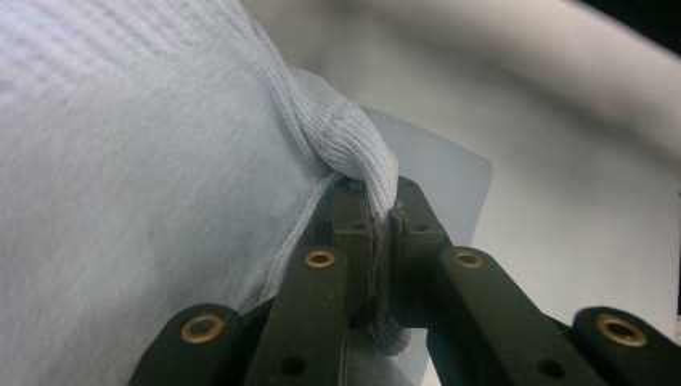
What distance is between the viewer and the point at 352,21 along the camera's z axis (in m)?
0.17

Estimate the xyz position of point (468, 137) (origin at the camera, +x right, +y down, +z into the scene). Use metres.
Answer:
(0.058, -0.025, 0.157)

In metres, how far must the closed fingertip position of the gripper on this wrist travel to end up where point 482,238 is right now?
0.06

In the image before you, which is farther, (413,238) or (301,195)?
(301,195)

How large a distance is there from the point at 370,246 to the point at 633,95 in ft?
0.62

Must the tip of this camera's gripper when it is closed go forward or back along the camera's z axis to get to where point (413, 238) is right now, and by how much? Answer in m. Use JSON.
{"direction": "back", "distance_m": 0.033}

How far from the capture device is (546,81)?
0.18m

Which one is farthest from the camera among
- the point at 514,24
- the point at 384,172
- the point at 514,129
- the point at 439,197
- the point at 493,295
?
the point at 514,24

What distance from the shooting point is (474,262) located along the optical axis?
7.1cm

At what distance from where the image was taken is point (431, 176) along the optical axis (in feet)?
0.47

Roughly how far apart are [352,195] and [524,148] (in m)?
0.10

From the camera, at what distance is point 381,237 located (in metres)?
0.09

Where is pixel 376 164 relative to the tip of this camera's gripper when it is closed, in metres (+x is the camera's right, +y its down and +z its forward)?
(0.001, -0.015, -0.015)

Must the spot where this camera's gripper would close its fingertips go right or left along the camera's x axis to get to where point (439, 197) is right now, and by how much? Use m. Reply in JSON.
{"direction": "right", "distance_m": 0.031}

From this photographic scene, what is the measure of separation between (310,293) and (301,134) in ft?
0.21

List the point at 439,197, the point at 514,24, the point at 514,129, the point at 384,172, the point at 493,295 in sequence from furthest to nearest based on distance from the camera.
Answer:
the point at 514,24, the point at 514,129, the point at 439,197, the point at 384,172, the point at 493,295

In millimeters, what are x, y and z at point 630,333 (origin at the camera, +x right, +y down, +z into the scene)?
(48, 23, 57)

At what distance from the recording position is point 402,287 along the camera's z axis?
0.08m

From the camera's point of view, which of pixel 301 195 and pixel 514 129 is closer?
pixel 301 195

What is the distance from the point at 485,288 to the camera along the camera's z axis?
0.206ft

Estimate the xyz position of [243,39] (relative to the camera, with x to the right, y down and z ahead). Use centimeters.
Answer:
(-3.3, -5.3, 11.9)

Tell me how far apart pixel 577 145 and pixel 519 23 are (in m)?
0.07

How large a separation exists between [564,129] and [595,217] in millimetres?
44

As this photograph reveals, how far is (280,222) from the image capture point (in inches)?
4.51

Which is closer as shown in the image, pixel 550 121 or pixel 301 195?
pixel 301 195

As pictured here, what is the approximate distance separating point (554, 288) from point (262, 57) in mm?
142

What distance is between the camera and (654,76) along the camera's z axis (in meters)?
0.19
